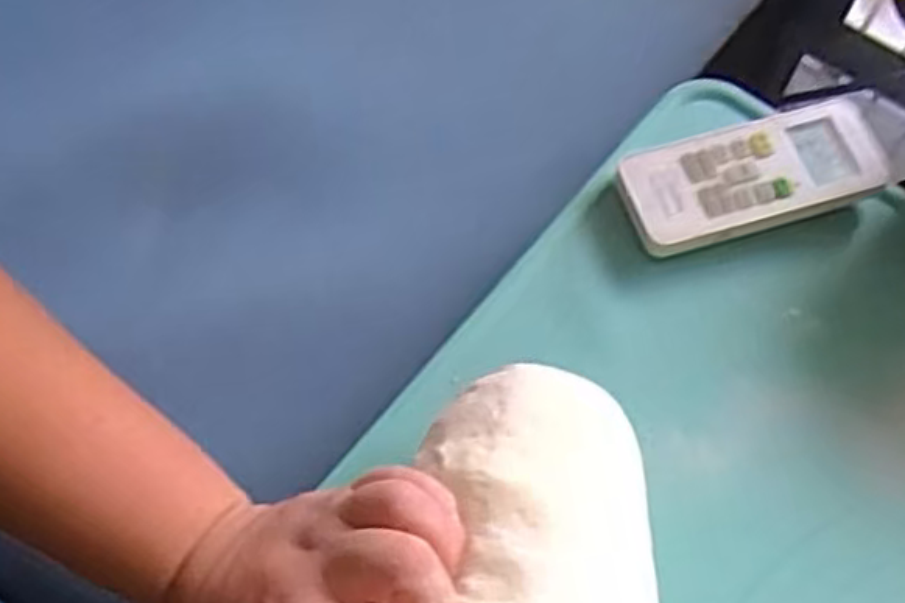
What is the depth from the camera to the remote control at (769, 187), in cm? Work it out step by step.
Edges: (625, 214), (879, 144)
Real span across the view: about 13.0 cm
Apparent span = sqrt((879 - 625)^2 + (214 - 144)^2) = 263 px
Focal length: about 1000 px
Depth = focal length * real span / apparent span = 1000 * 13.0 / 263 = 49.4 cm
